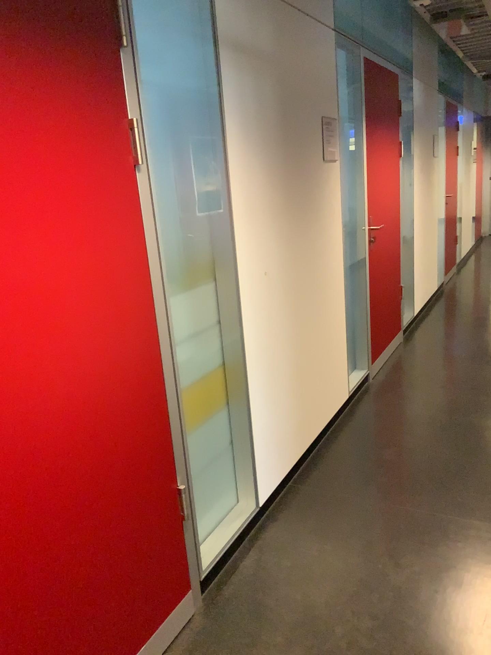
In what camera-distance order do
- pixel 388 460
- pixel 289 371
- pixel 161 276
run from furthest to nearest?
pixel 388 460
pixel 289 371
pixel 161 276

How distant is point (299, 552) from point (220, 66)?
1.84 meters

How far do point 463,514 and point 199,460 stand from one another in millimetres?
1128

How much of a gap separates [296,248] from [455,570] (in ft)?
4.84

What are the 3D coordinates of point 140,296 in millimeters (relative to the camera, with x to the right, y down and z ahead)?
(-304, -69, 1592)

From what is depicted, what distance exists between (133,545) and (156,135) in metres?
1.28

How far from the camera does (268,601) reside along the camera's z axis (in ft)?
6.25

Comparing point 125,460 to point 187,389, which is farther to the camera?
point 187,389

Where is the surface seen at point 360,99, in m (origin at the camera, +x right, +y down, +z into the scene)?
(0.71, -1.35, 3.34)

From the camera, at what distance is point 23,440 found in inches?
48.3

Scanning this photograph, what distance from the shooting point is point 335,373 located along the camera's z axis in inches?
123

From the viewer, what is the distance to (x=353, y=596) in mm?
1892

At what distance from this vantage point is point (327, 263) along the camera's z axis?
2.95m

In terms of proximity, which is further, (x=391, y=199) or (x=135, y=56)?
(x=391, y=199)

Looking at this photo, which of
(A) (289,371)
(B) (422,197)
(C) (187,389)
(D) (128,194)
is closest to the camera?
(D) (128,194)

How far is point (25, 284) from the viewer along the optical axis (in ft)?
3.97

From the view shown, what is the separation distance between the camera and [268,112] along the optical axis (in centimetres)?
226

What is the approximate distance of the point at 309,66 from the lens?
2590 millimetres

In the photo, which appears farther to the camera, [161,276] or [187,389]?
[187,389]

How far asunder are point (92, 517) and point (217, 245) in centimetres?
107

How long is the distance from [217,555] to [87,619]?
0.73 m

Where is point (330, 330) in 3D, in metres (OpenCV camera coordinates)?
(0.48, 0.05, 3.03)

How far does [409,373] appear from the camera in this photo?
3889 millimetres
